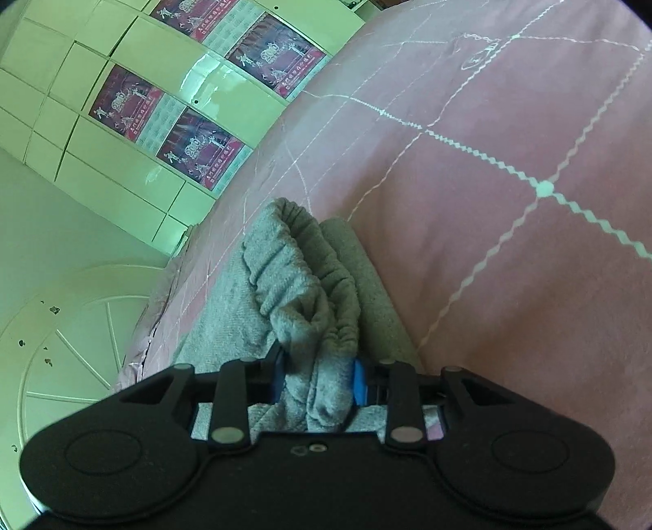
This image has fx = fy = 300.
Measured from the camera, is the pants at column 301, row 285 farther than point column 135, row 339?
no

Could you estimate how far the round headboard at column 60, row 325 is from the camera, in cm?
approximately 101.5 cm

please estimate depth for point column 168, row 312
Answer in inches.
approximately 34.0 in

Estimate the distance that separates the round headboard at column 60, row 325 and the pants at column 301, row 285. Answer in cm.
approximately 148.4 cm

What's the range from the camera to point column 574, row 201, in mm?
approximately 88 mm

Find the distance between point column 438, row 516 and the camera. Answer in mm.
approximately 35 mm

